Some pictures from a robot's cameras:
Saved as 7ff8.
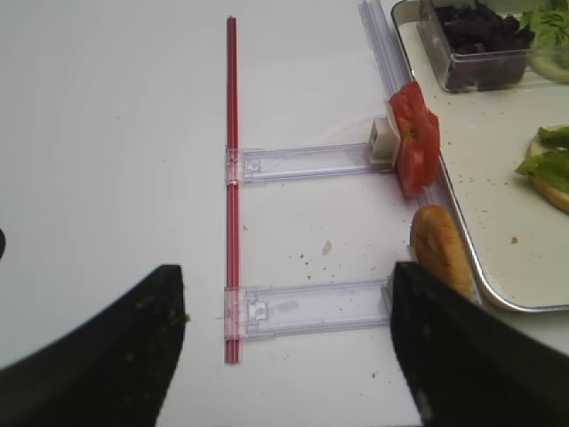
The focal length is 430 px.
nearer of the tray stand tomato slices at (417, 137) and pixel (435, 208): Pixel (435, 208).
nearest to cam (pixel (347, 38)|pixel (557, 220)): Pixel (557, 220).
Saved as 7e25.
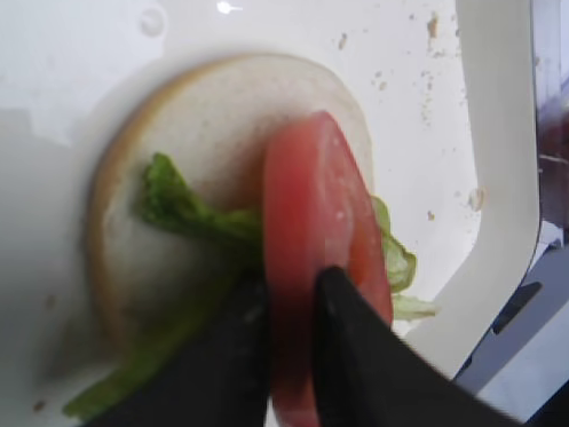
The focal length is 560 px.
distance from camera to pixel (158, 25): 13 cm.
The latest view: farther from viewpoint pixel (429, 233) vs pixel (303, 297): Pixel (429, 233).
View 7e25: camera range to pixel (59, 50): 11 cm.
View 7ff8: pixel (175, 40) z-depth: 52 cm.
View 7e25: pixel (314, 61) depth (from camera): 16 cm.
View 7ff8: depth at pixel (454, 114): 43 cm.
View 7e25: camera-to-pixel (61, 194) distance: 12 cm.
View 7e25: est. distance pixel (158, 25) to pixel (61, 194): 4 cm.
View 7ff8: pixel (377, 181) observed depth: 39 cm.
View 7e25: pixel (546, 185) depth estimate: 25 cm.
